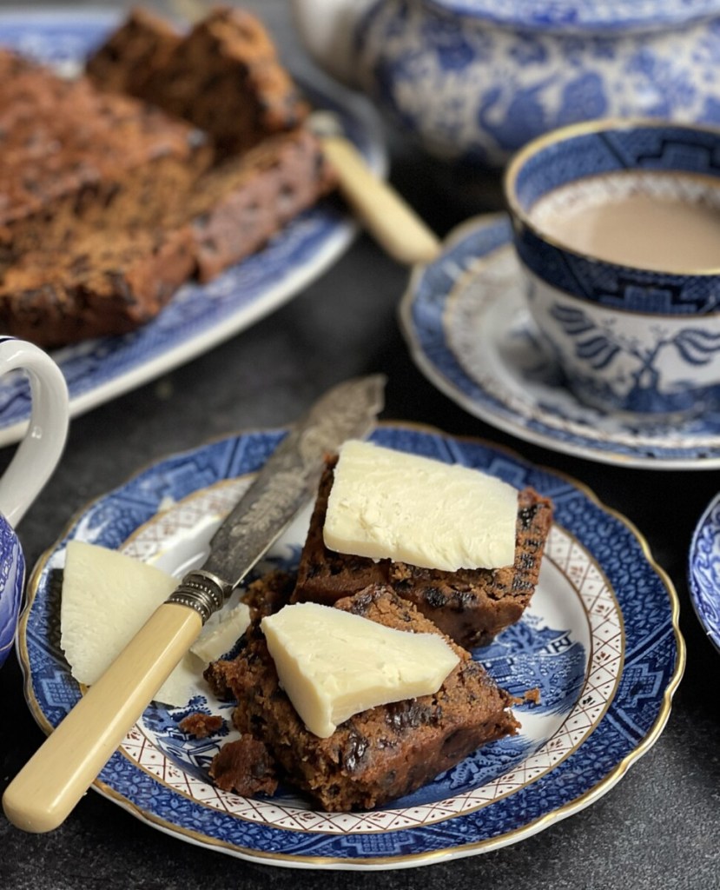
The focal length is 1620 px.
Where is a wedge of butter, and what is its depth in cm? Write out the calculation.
Location: (349, 663)
Edges: (271, 654), (449, 672)
Size in pixels = √((449 − 271)² + (672 − 654)²) = 179 px
Physical size ≈ 4.6 cm
Depth = focal length × physical size / size in pixels = 1620 × 4.6 / 179 = 41.6 cm
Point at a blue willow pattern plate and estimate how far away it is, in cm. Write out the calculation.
Location: (467, 804)
Edges: (19, 653), (677, 683)
Size in pixels = √((677 − 19)² + (683 − 653)²) = 659 px
Physical size ≈ 18.1 cm
Depth = focal length × physical size / size in pixels = 1620 × 18.1 / 659 = 44.5 cm
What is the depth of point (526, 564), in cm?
46.8
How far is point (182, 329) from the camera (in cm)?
59.7
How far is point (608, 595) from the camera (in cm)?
47.8
